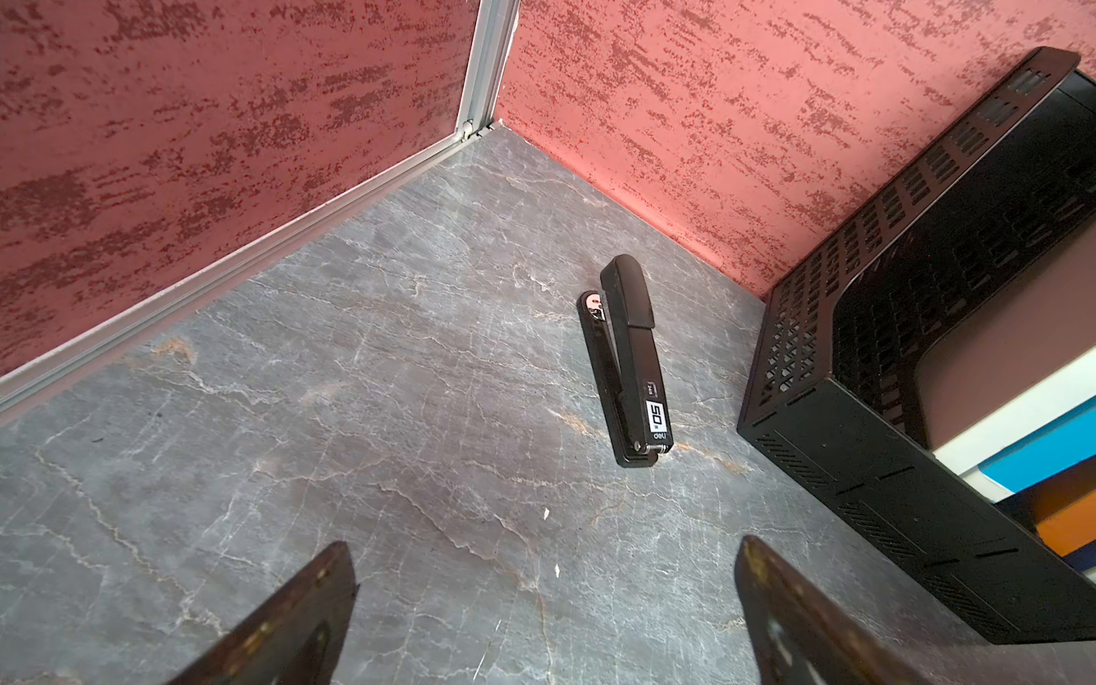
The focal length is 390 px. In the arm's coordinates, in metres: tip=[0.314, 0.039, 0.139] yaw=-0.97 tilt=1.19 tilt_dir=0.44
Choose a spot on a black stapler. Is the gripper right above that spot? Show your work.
Black stapler: at (618, 317)
Spot straight below the gripper: (444, 617)
Gap right in the picture: about 0.092 m
Gap up in the picture: about 0.175 m
Picture right, in the arm's axes = (cos(yaw), sin(yaw)) = (cos(-0.97), sin(-0.97)) = (0.565, -0.825)
Picture up, in the arm's axes = (-sin(yaw), cos(yaw)) = (0.825, 0.565)
Move = gap right * picture right + gap up * picture up = 0.092 * (0.565, -0.825) + 0.175 * (0.825, 0.565) = (0.196, 0.023) m
Target = tip + move = (0.314, 0.039) + (0.196, 0.023) = (0.510, 0.062) m
Length of the move = sqrt(0.196^2 + 0.023^2) = 0.197 m
Lined up (within 0.02 m)? 0.197 >= 0.02, so no
